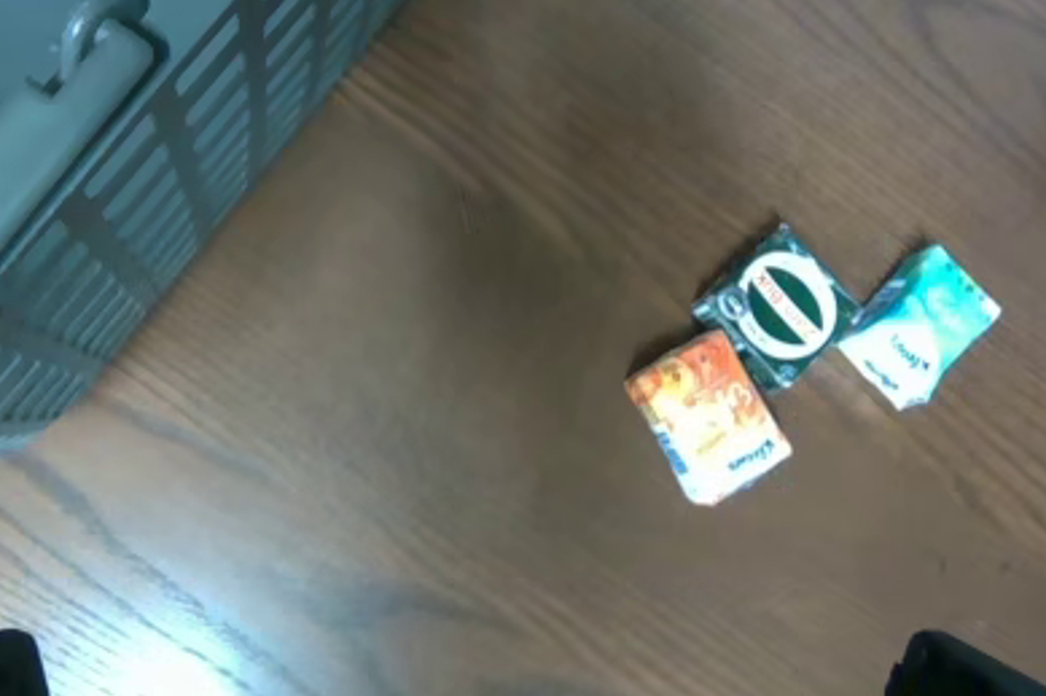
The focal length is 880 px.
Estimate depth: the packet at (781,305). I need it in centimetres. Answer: 44.9 centimetres, roughly.
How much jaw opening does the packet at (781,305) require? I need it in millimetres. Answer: Roughly 64 millimetres.
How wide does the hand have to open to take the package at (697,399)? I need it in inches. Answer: That'd be about 2.1 inches.
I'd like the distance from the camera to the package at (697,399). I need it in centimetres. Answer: Roughly 42.8 centimetres from the viewpoint.
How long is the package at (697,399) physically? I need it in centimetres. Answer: I'd say 7.6 centimetres.
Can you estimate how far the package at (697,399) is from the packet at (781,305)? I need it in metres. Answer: roughly 0.072 metres
